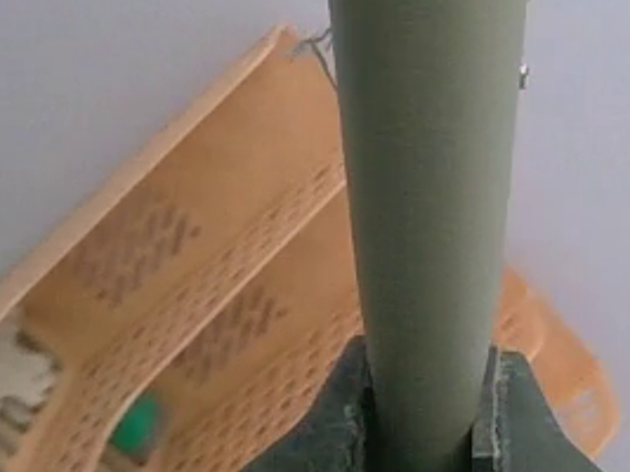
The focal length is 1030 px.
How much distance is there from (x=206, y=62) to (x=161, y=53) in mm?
28

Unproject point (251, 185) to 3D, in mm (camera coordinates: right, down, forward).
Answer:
(-38, -33, 680)

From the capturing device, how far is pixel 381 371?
0.112m

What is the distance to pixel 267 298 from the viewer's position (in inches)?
28.02

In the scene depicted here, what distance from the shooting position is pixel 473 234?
102mm

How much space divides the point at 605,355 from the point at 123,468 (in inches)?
13.91

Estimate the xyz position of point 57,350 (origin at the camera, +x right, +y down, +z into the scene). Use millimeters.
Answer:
(-167, 77, 721)

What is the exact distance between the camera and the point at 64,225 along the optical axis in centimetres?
68.7

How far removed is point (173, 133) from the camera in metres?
0.614

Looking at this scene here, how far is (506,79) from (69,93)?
61.8cm

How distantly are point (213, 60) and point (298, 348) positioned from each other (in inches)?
7.71

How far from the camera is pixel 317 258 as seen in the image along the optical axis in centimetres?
69.3

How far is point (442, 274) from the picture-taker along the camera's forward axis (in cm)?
10.4

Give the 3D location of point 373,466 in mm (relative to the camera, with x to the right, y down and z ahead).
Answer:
(6, 21, 96)

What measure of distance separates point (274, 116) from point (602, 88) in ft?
0.710

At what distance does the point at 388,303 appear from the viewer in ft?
0.354

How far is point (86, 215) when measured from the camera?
0.622 m
